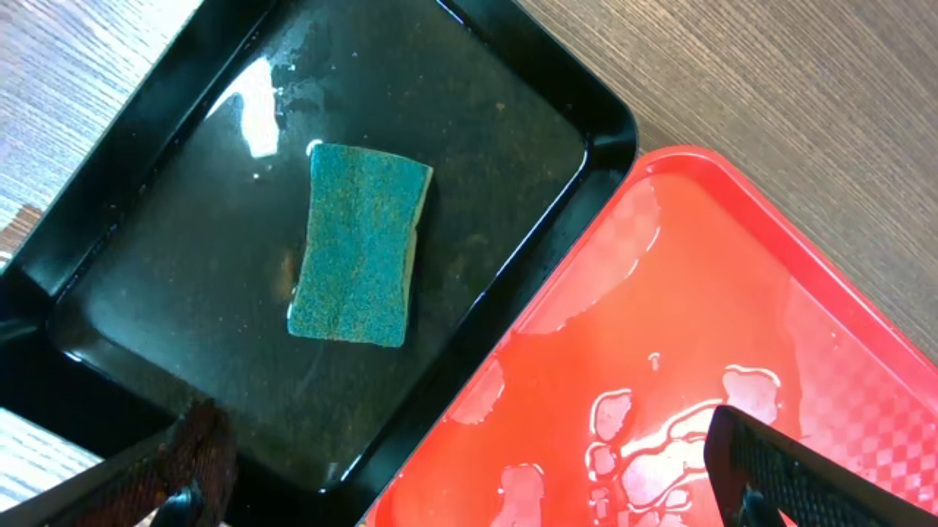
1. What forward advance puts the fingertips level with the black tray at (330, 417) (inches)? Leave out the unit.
4.9
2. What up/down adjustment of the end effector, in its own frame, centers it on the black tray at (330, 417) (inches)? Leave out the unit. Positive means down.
4.6
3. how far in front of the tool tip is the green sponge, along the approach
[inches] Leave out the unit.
5.3
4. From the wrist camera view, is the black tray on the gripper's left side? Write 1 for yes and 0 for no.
1
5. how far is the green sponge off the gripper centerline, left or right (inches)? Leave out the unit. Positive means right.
-2.0
